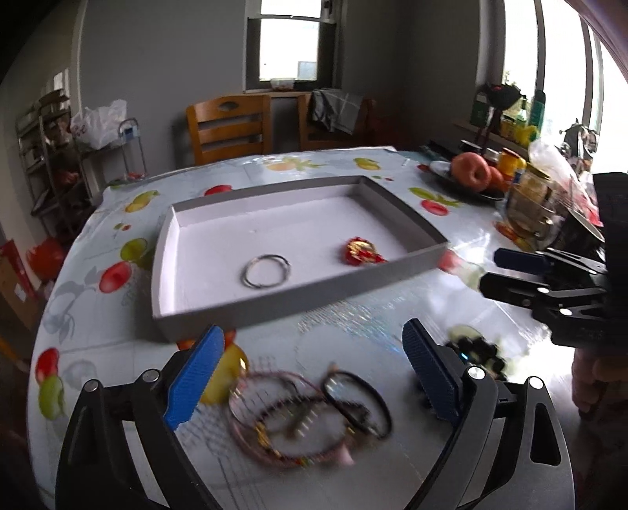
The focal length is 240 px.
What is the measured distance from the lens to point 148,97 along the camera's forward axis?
0.759m

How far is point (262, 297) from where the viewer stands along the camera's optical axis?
170mm

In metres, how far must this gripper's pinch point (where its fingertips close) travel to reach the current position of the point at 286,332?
0.067

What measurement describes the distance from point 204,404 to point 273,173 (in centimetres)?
41.4

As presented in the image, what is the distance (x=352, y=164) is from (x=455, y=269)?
13.60 inches

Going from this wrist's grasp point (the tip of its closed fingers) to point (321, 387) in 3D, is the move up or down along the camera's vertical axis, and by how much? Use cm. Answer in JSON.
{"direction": "down", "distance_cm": 5.3}

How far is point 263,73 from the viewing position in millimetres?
1004

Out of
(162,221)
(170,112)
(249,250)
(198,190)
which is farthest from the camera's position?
(170,112)

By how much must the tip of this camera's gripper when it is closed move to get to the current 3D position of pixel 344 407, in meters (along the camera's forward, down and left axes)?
(0.010, 0.065, -0.021)

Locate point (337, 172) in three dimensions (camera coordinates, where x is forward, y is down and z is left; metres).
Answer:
(0.464, -0.175, -0.047)

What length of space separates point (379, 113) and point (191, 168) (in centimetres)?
110.2

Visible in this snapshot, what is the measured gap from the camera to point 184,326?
15.9 cm

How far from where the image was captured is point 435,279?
0.799 ft

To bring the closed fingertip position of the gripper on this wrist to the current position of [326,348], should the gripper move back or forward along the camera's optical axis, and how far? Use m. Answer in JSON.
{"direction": "forward", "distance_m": 0.049}

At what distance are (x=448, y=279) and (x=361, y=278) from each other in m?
0.118

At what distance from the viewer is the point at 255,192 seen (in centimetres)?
31.4

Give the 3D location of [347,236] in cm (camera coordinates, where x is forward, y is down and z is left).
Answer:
(29.0, -2.8, -4.0)

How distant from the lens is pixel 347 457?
0.355 feet

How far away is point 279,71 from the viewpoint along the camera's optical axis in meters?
1.030

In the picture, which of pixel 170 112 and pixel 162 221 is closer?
pixel 162 221

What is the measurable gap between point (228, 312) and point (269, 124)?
3.759ft

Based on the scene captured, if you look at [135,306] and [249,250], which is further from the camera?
[249,250]

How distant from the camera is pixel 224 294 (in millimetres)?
211

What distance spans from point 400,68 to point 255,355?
1.582m

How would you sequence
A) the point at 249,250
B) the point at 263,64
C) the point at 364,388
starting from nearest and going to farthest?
the point at 364,388
the point at 249,250
the point at 263,64

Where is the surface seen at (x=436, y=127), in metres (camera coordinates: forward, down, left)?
(0.975, -0.667, -0.616)
